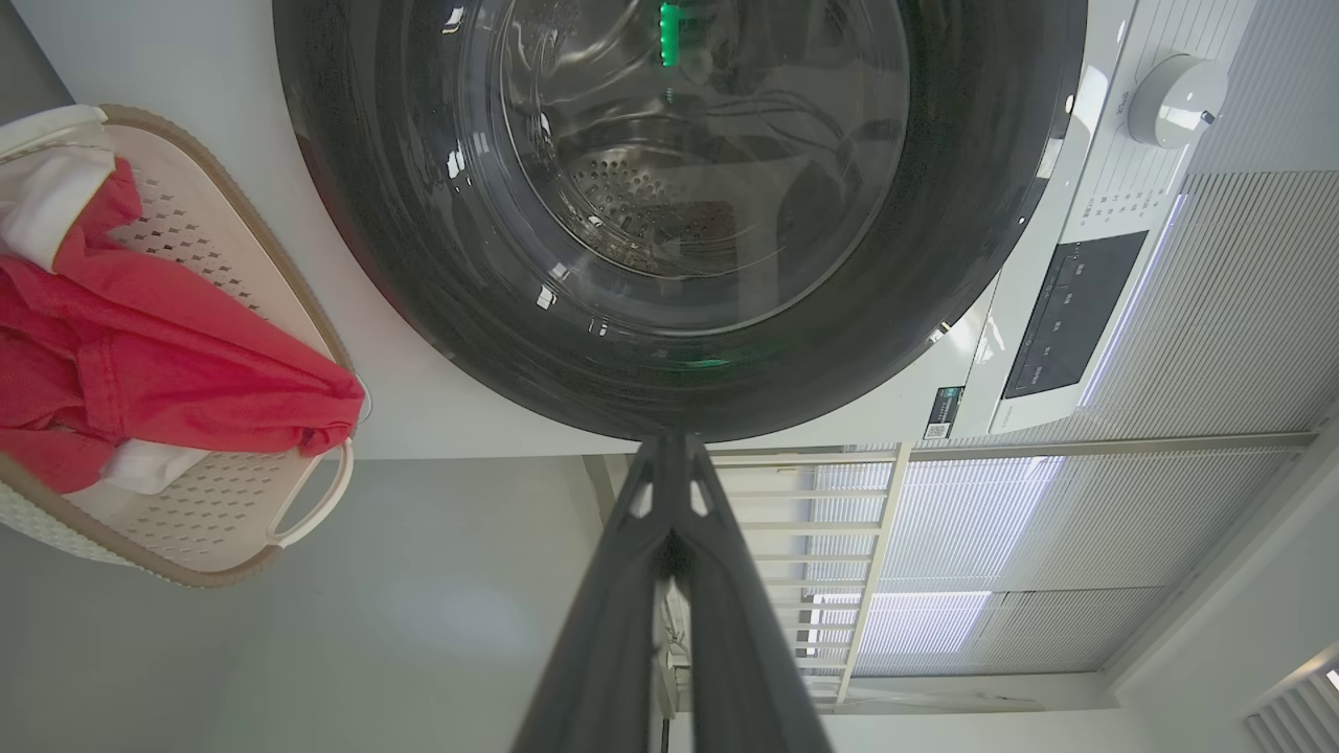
width of the dial at (1171, 98) in scene: 5.4 centimeters.
d(the dial at (1171, 98), the steel drum at (649, 198)): 35.2 centimeters.
